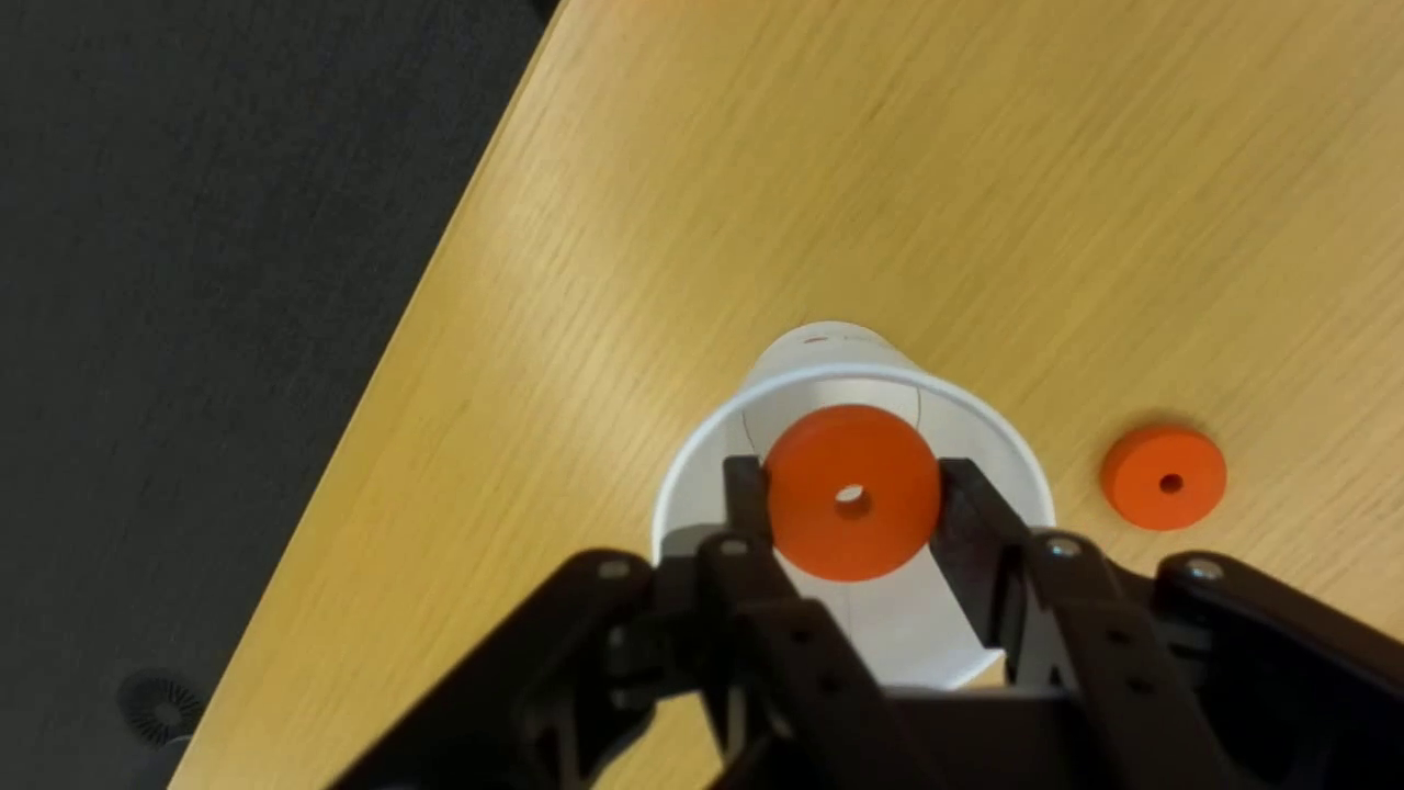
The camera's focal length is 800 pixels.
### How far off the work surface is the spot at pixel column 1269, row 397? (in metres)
It's 0.000 m up.

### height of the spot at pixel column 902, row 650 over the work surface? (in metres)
It's 0.104 m up.

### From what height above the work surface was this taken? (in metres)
The camera is at 0.270 m.

